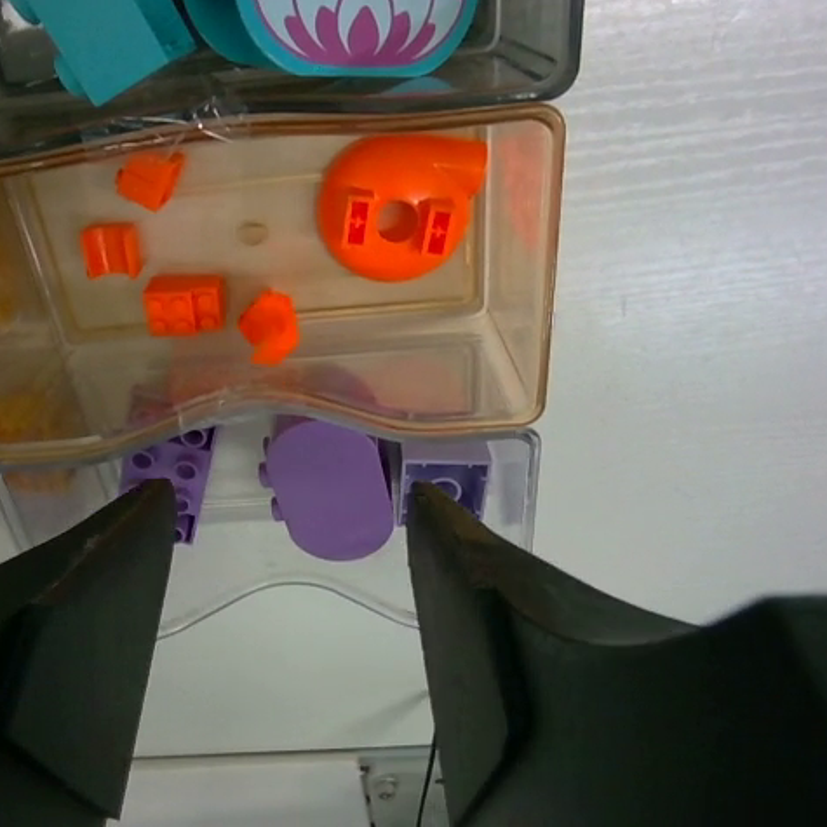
In this shot, the vertical image direction of the purple brick at x=180, y=460 with respect to the small orange brick at x=110, y=244 is down.
Compared with the purple brick at x=180, y=460, the jaws are further to the right in the image.
With respect to the fingertips, the small orange brick at x=110, y=244 shows up on the left side of the frame.
